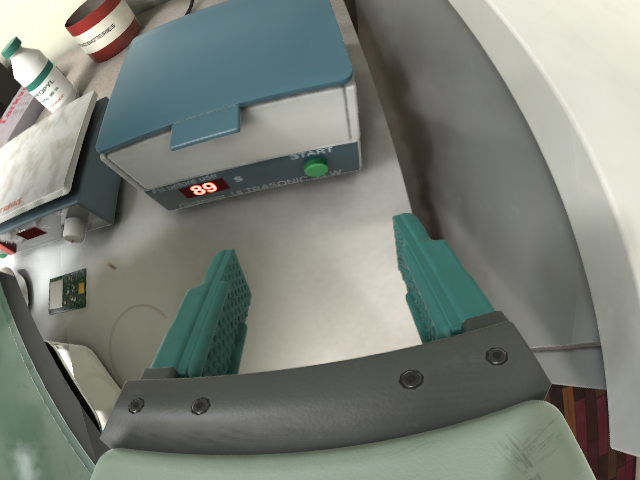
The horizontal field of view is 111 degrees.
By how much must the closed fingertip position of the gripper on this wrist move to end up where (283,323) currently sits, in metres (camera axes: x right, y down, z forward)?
(-0.023, 0.048, 0.062)

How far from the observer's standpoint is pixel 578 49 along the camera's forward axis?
0.282 feet

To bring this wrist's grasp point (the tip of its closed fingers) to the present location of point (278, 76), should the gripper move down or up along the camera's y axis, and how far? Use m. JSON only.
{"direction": "up", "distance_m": 0.094}

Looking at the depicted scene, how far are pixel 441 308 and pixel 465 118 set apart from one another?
0.495ft

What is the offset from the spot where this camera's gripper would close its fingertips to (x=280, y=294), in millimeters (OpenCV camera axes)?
(-26, 29, 69)

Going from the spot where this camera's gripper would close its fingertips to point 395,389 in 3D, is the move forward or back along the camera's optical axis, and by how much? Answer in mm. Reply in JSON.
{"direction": "back", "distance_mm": 98}

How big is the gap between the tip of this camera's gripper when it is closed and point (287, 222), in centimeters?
9.1

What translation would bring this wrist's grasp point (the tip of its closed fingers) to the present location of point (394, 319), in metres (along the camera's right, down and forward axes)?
(0.049, 0.043, 0.052)

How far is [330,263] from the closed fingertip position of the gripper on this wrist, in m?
0.072

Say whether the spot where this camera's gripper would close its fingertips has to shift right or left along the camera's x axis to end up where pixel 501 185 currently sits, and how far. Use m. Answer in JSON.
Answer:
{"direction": "right", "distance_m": 0.099}

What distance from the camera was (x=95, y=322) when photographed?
0.237 metres

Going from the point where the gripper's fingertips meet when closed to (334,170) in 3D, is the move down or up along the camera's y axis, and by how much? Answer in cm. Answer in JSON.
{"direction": "up", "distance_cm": 5.8}

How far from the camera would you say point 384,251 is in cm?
22.1

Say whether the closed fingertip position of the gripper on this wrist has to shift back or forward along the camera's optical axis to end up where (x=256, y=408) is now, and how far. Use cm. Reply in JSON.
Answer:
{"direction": "back", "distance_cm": 9.5}

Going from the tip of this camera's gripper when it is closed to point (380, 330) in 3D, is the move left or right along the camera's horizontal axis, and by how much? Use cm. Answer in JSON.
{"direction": "right", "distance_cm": 4.0}

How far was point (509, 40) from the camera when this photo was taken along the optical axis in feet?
0.318

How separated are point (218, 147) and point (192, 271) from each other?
10.2 centimetres

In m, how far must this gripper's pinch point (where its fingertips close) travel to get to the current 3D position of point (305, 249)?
0.077

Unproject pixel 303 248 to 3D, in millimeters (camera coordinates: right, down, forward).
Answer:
(-12, 6, 231)

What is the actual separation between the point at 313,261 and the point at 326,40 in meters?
0.143
